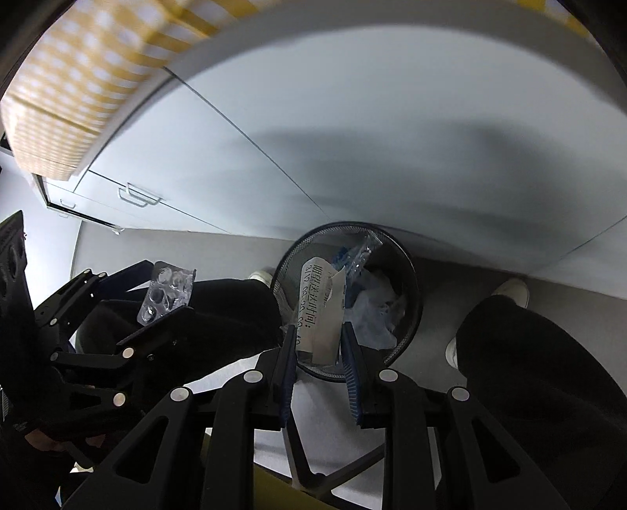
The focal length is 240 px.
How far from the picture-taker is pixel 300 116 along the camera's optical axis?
153 millimetres

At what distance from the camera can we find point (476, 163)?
0.15 m

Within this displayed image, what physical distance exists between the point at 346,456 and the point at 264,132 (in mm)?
736

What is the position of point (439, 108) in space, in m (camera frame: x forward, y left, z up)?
(0.110, -0.077, 0.101)

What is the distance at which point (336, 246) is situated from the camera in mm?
447

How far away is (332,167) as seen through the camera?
22.3 centimetres

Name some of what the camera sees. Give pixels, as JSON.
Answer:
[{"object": "black wire-mesh wastebasket", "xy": [407, 274]}]

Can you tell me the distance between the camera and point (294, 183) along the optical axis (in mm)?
280

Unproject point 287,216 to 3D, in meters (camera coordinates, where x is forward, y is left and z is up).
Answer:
(0.430, 0.052, 0.098)

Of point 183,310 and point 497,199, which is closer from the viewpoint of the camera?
point 183,310

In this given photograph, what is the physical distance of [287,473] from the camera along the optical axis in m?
0.57

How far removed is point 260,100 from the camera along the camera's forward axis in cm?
13.8

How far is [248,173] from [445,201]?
0.23 m

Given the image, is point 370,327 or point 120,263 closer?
point 370,327

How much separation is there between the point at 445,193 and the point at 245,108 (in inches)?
7.95

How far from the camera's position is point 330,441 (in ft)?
1.82

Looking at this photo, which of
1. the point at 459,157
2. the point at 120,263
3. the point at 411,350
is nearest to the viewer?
the point at 459,157

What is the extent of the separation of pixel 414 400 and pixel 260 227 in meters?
0.55
